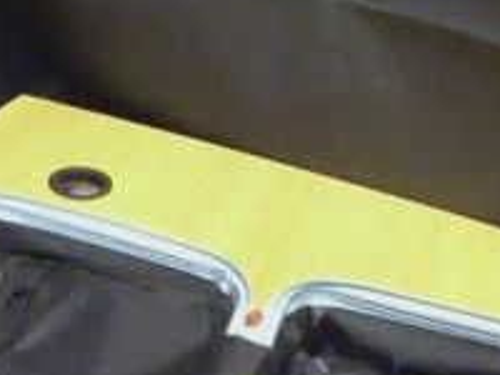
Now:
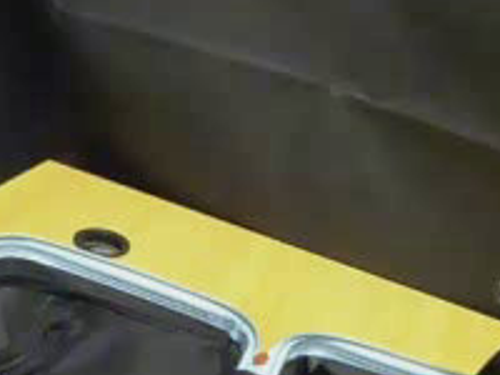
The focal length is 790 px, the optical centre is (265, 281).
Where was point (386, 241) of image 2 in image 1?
[398, 160]
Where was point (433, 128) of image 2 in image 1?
[442, 34]
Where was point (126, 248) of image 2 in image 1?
[107, 188]
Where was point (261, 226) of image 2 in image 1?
[261, 148]
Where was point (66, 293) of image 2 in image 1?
[32, 252]
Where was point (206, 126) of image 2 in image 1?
[189, 46]
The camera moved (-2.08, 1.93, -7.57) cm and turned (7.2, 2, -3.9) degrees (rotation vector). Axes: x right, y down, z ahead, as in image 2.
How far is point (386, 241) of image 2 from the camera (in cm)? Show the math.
Same point in image 1: (398, 160)
Lens distortion: too large to triangulate
Depth by eye ≈ 83.3 cm
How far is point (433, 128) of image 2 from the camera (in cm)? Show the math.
Same point in image 1: (442, 34)
Lens distortion: too large to triangulate
Depth by eye ≈ 76.2 cm
